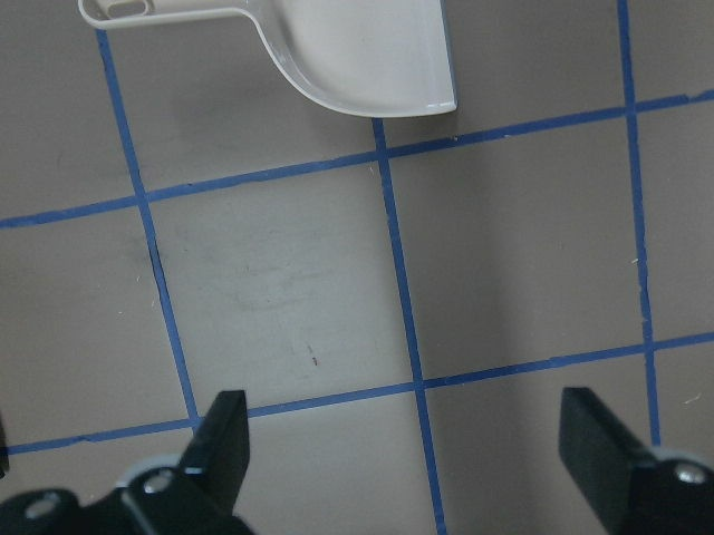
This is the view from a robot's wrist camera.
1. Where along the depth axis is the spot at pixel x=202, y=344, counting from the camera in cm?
about 53.1 centimeters
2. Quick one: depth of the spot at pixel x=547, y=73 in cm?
about 48.8 centimeters
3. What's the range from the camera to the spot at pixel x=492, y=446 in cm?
about 55.0 centimeters
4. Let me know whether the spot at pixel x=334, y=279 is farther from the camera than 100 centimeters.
no
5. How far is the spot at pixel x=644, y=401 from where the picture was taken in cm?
about 54.1 centimeters
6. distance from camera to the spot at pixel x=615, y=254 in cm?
about 51.6 centimeters
